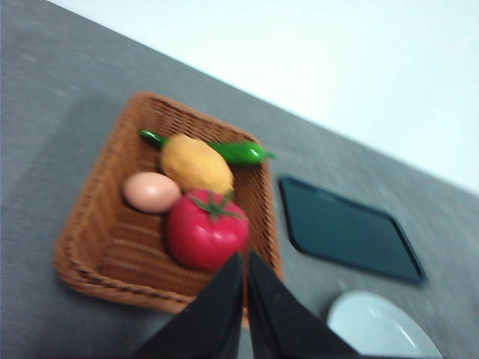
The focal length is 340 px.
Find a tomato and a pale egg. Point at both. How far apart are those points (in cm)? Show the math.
Tomato: pixel (206, 232), depth ≈ 30.9 cm
Pale egg: pixel (150, 192), depth ≈ 35.2 cm
Offset across the image ≈ 7.2 cm
Depth offset = 35.2 − 30.9 = 4.3 cm
Straight-line distance = √(offset across the image² + depth offset²) = √(7.2² + 4.3²) = 8.4 cm
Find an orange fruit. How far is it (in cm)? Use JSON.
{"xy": [197, 163], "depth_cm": 39.0}
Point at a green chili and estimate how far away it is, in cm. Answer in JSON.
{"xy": [238, 153], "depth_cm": 45.3}
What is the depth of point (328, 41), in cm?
71.4
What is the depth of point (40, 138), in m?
0.39
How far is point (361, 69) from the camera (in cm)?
76.6
